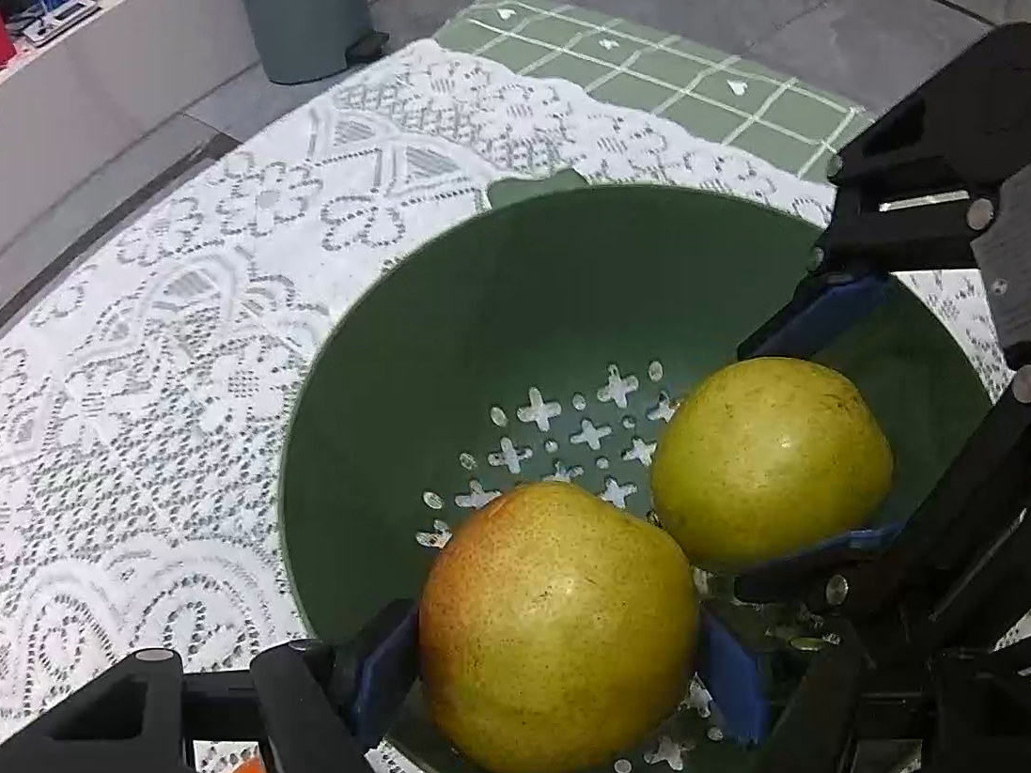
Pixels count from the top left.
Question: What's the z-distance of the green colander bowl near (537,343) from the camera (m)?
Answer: 0.249 m.

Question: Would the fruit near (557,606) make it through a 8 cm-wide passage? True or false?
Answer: True.

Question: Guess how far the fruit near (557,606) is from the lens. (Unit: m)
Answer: 0.121 m.

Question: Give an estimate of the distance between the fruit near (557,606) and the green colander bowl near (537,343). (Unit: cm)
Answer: 14.4 cm.

